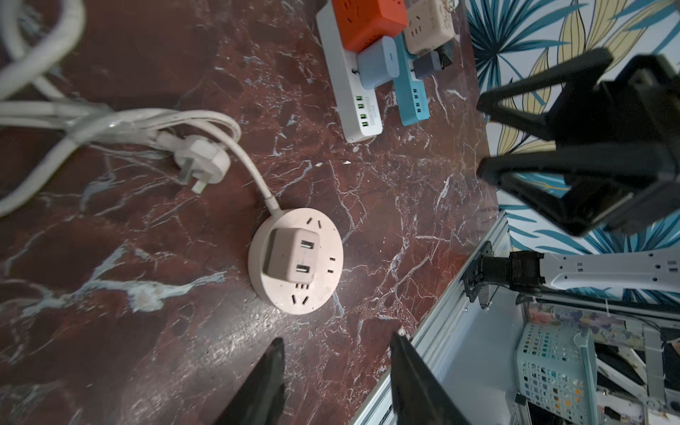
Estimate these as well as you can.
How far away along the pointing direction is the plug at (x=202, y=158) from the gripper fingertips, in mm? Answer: ~116 mm
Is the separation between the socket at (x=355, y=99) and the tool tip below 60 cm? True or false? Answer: true
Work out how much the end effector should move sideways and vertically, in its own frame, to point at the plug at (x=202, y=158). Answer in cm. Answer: 10.4 cm to the left; 4.1 cm up
